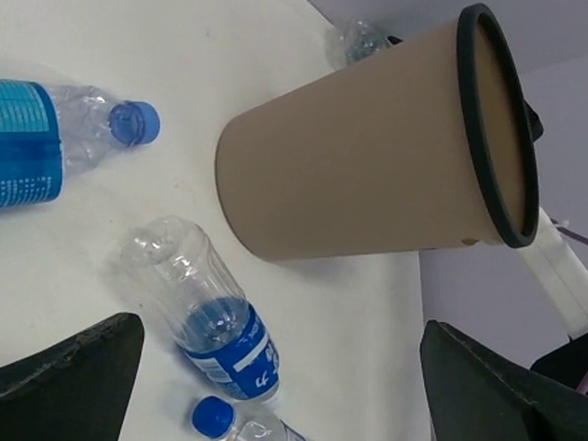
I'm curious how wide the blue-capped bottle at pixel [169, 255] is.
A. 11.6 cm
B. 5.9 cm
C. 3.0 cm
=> B
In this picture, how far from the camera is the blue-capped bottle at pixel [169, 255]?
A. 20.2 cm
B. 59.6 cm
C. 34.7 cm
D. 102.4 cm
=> C
